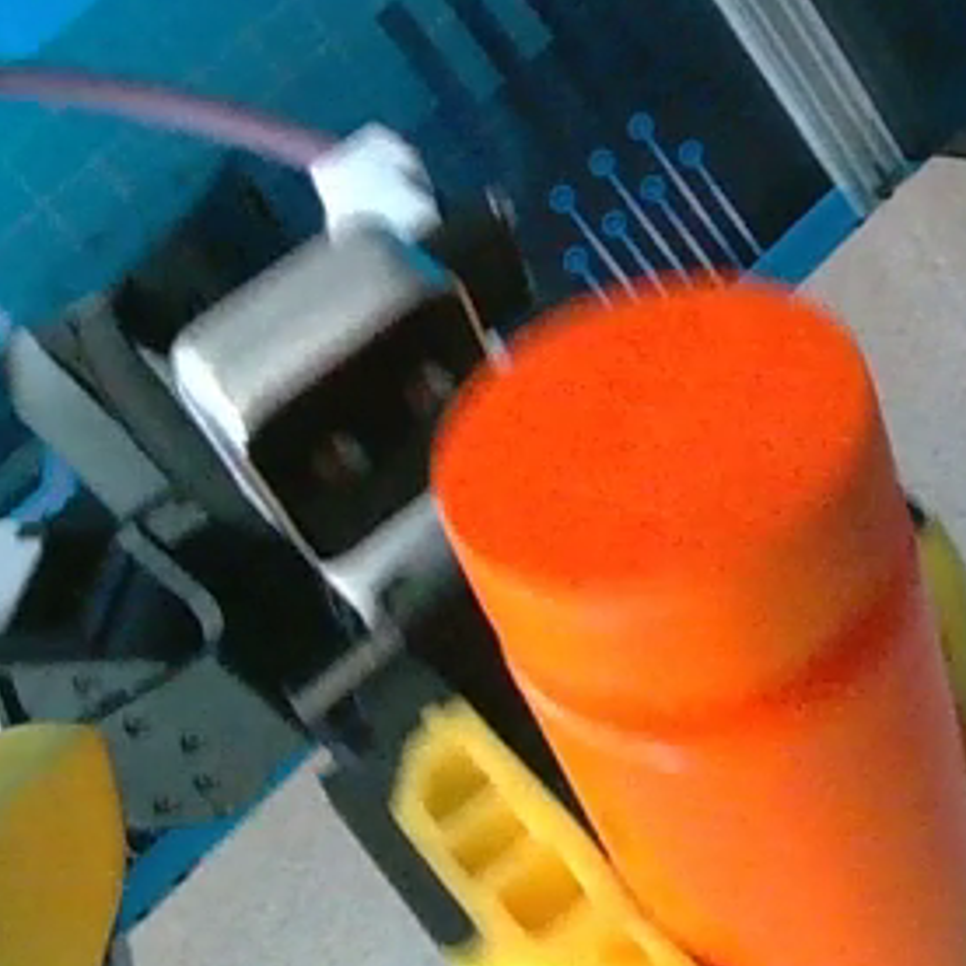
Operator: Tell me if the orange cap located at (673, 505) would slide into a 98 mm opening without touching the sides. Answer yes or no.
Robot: Yes.
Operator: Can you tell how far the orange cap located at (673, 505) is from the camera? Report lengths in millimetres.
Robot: The orange cap located at (673, 505) sits about 143 mm away.
